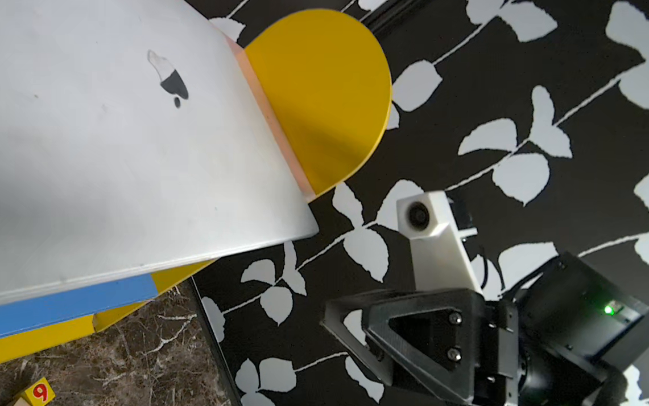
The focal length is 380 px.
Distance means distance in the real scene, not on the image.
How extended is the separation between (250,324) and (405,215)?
2.068ft

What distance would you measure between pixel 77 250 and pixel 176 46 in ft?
0.61

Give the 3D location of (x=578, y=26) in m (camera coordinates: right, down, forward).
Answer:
(0.383, -0.255, 0.710)

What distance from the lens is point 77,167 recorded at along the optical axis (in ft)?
0.39

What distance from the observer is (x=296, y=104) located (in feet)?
1.49

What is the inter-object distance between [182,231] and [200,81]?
0.452 feet

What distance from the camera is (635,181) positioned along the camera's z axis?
68.1 centimetres

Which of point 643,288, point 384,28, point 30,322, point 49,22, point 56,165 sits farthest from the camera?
point 384,28

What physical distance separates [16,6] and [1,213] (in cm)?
8.8

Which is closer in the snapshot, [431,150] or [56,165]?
[56,165]

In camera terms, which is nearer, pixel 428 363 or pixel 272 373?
pixel 428 363

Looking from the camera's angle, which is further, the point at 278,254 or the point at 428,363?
the point at 278,254

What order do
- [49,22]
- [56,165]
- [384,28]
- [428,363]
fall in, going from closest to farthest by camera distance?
[56,165] < [49,22] < [428,363] < [384,28]

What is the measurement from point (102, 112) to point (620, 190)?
29.54 inches

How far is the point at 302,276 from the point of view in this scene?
82.1 cm

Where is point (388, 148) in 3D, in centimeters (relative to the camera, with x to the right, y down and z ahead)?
(11.3, -9.6, 78.6)

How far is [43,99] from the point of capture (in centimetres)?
11.7

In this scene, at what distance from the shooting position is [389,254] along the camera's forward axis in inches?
30.47

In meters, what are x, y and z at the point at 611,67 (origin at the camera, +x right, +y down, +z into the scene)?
(0.420, -0.189, 0.696)

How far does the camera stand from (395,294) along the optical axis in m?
0.27

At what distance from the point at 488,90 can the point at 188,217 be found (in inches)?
27.10

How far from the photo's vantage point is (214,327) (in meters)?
0.87

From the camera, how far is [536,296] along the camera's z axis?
1.046 feet
